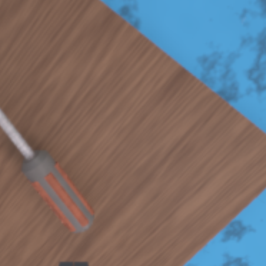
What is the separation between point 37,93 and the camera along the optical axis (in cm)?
19.1

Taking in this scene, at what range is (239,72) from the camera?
8.44 inches

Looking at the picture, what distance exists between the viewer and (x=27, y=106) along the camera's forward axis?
0.630ft

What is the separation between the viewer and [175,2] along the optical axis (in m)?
0.193

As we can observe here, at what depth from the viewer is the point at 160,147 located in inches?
8.58

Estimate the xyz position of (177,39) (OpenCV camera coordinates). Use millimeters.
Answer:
(21, -46, 200)

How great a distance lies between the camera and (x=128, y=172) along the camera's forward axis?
0.219 meters

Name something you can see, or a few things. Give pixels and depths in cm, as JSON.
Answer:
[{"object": "screwdriver", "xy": [39, 168], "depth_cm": 18.8}]

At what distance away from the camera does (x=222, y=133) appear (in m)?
0.223

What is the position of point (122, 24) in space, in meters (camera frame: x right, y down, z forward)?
(-0.006, -0.051, 0.188)

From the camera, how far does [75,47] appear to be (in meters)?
0.187
